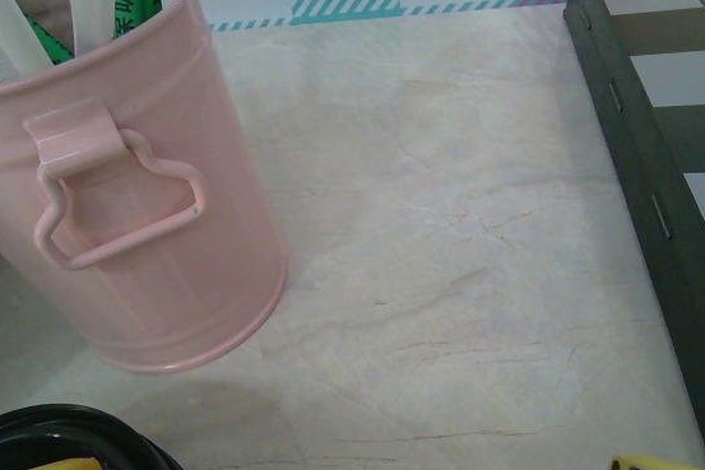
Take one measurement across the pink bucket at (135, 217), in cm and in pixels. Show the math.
Real size ~ 8.1 cm
Opposite edges: (9, 259), (247, 152)
Size in the image = sqrt((247 - 9)**2 + (259 - 152)**2) = 261 px
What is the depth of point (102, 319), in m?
0.17
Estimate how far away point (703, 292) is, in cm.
14.9
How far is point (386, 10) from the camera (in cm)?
39.6
